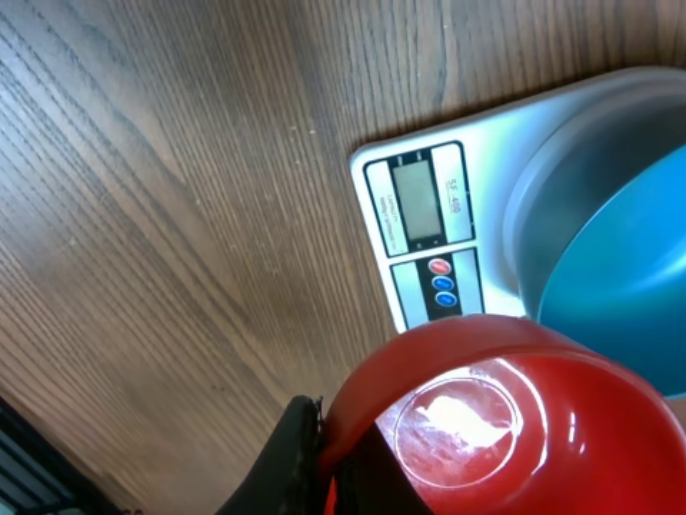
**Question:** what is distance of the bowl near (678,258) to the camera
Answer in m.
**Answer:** 0.287 meters.

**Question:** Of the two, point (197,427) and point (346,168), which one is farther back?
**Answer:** Point (197,427).

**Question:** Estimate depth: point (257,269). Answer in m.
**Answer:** 0.309 meters.

